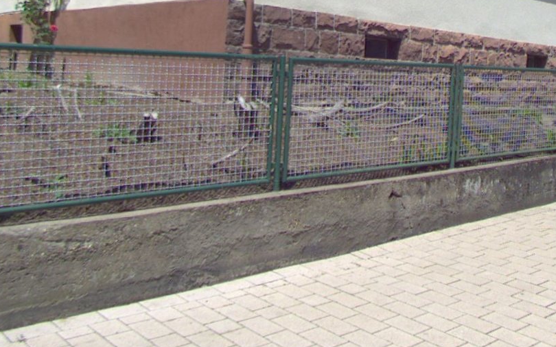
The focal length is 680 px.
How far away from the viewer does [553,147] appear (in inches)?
277

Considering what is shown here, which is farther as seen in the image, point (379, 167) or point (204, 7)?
point (204, 7)

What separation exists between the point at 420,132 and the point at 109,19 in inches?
197

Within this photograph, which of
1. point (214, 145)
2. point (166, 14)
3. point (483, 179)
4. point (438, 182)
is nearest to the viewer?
point (214, 145)

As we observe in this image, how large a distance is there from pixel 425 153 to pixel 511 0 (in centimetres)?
602

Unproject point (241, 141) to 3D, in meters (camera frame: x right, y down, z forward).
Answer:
(-0.26, -0.23, 5.07)

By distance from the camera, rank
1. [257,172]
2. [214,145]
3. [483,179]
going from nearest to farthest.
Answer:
[257,172], [214,145], [483,179]

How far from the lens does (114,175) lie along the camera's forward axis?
4501 millimetres

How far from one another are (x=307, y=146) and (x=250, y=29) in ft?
7.33

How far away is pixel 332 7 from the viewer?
8.28 meters

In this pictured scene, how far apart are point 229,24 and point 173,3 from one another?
116 centimetres

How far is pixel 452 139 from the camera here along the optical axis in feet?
19.4

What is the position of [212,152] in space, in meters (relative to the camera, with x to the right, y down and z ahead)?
(-0.44, -0.14, 4.79)

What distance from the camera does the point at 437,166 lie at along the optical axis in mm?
5955

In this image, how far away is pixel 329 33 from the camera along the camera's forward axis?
8.20 meters

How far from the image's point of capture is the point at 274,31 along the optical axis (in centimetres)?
773

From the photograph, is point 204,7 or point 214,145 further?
point 204,7

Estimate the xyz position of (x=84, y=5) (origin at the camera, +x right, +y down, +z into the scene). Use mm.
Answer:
(-2844, -2398, 10258)

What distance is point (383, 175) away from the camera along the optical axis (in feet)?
17.9

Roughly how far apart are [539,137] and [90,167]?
497 centimetres

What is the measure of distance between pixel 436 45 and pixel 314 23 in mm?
2336

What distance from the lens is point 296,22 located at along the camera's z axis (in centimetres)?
792

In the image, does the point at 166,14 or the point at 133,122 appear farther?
the point at 166,14
